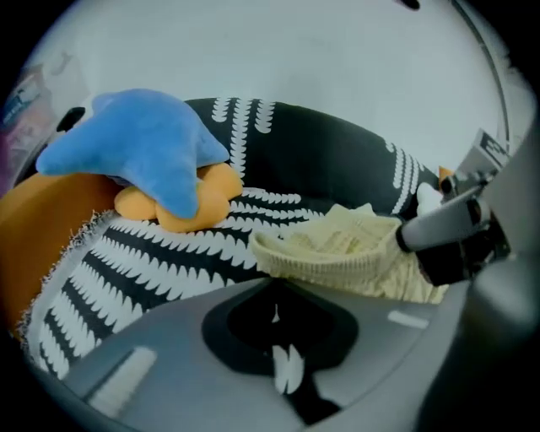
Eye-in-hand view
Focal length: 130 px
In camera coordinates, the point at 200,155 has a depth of 224 millimetres.
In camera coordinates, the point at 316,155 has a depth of 340 millimetres.
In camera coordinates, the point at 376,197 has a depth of 391 millimetres.
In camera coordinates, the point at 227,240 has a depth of 175 millimetres.
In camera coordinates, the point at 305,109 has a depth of 311 millimetres.
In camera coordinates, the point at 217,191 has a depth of 248 millimetres.
